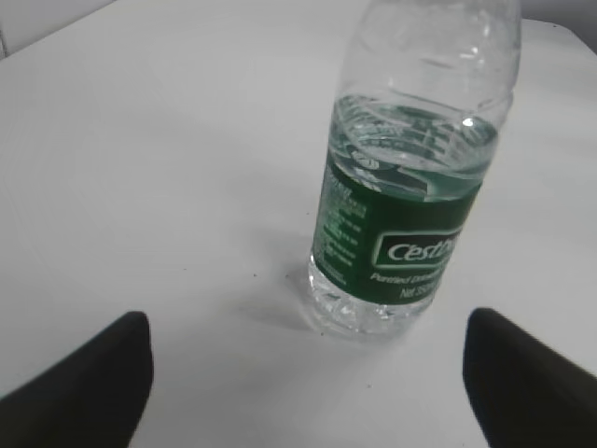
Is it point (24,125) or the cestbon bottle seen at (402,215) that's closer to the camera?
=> It's the cestbon bottle seen at (402,215).
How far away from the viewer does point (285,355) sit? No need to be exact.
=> About 19 centimetres.
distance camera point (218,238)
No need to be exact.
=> I'd say 24 centimetres.
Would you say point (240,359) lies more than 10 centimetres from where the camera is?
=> Yes.
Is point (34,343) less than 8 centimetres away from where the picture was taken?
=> No.
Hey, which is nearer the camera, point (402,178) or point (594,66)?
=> That would be point (402,178).
